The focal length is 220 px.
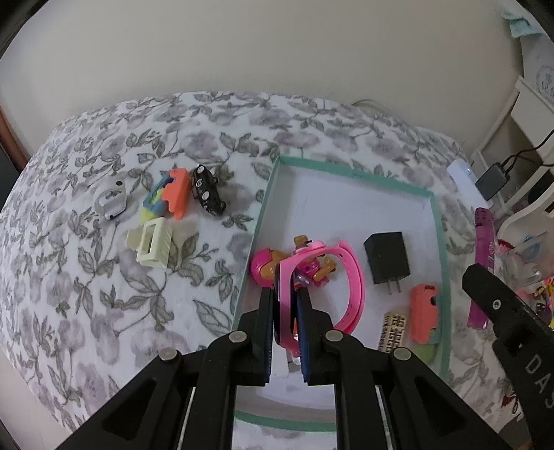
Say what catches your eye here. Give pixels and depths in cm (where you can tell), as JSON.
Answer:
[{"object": "pink watch", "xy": [349, 277]}, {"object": "patterned gold bar", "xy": [392, 328], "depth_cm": 18.8}, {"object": "white toy", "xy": [110, 201], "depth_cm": 26.5}, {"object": "black toy car", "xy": [208, 190], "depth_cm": 24.9}, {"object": "cream hair clip", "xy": [151, 245], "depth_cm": 21.5}, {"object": "black charger", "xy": [387, 257], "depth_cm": 21.6}]

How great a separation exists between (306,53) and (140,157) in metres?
0.377

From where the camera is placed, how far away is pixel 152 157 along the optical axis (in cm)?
32.1

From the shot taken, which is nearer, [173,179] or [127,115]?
[173,179]

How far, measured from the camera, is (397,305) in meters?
0.216

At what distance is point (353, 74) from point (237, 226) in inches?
15.76

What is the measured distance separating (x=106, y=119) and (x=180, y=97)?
220 millimetres

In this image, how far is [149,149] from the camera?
1.086ft

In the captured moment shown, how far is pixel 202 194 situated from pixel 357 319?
208 millimetres

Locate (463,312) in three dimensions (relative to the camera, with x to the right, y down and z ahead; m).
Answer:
(0.255, 0.115, 0.208)

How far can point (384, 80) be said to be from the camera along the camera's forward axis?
0.368 m

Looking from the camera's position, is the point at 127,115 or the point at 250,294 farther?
the point at 127,115

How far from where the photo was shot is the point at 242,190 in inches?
11.37

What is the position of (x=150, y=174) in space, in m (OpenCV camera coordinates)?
(-0.196, -0.079, 0.301)

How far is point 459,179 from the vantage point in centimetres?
31.6

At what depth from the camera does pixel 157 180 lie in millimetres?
296

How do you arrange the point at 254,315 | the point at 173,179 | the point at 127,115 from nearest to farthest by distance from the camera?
1. the point at 254,315
2. the point at 173,179
3. the point at 127,115

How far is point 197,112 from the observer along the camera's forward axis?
15.16 inches
